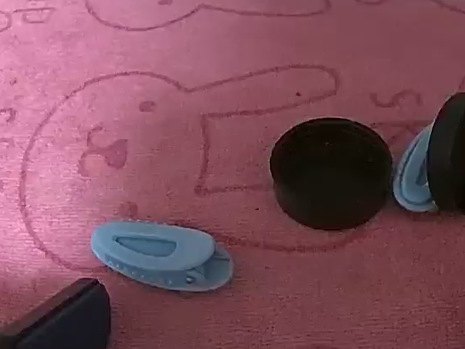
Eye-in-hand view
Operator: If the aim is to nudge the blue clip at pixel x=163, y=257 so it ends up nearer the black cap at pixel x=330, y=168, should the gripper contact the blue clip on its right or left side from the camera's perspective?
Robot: left
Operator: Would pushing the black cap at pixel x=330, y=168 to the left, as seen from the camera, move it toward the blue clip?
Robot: yes
